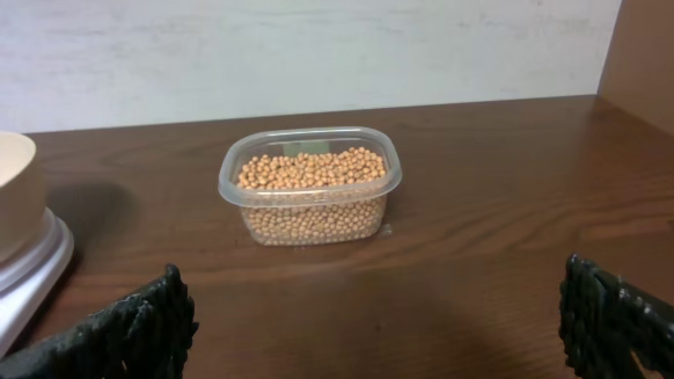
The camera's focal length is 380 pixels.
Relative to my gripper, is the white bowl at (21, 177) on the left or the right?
left
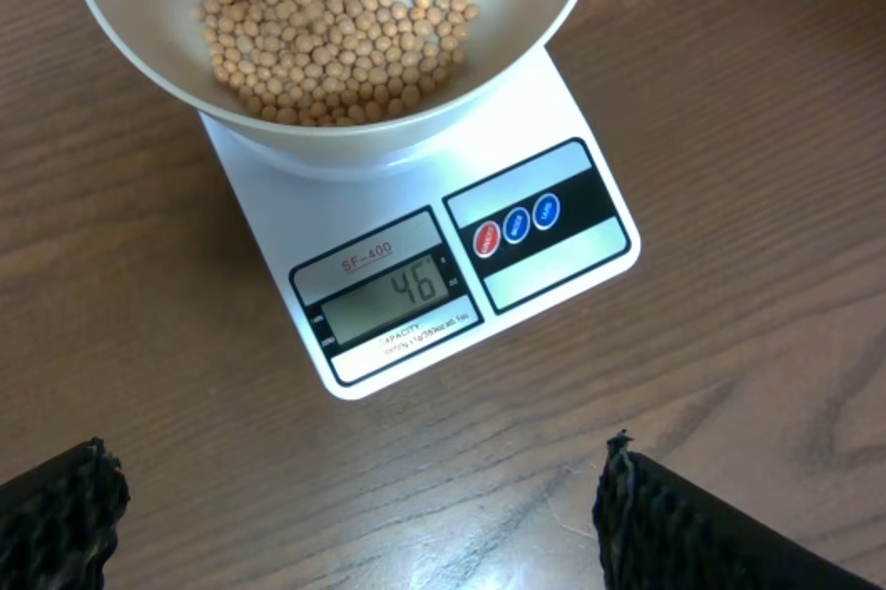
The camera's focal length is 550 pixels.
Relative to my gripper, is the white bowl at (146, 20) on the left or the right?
left
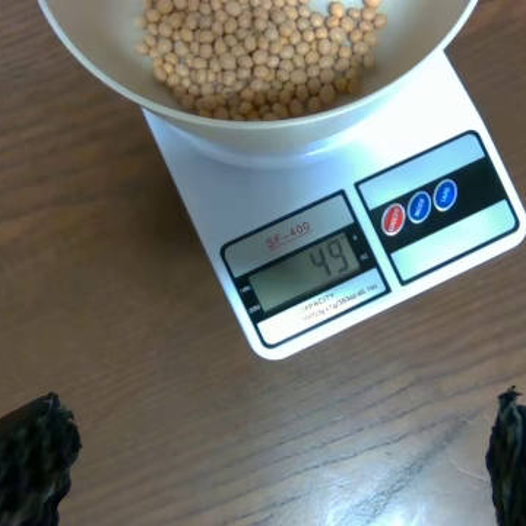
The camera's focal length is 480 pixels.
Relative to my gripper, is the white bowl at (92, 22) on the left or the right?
left
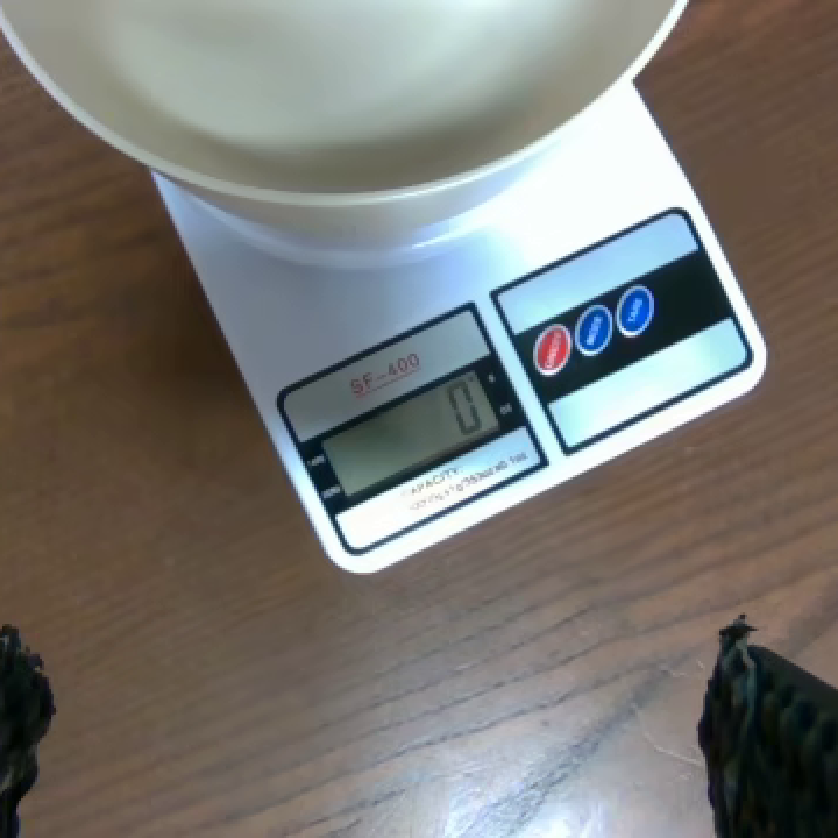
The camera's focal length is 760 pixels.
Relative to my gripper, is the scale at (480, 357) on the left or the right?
right
